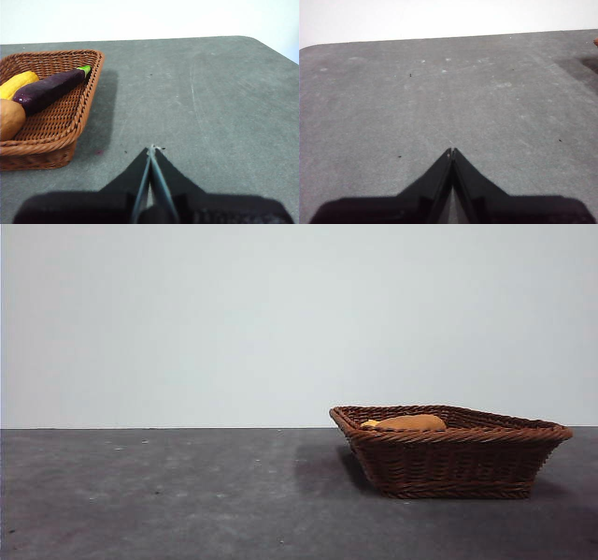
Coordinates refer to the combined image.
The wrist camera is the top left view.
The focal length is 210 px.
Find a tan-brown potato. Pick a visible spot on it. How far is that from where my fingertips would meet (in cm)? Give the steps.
Where the fingertips would meet: at (153, 151), depth ≈ 13.4 cm
Tan-brown potato: at (9, 119), depth ≈ 26.0 cm
Ahead = object depth - fingertip depth = 26.0 - 13.4 = 12.6 cm
Right of the fingertips ≈ -17.7 cm
Down from the fingertips ≈ -1.6 cm
Distance = √(ahead² + right² + down²) = √(12.6² + (-17.7)² + (-1.6)²) = 21.8 cm
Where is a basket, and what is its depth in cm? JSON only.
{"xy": [70, 126], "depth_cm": 23.4}
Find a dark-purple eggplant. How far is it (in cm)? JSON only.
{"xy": [49, 91], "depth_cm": 33.7}
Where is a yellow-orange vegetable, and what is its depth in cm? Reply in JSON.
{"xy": [16, 84], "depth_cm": 34.4}
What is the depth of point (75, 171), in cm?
26.3
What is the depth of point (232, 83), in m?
0.45
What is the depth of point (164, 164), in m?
0.10
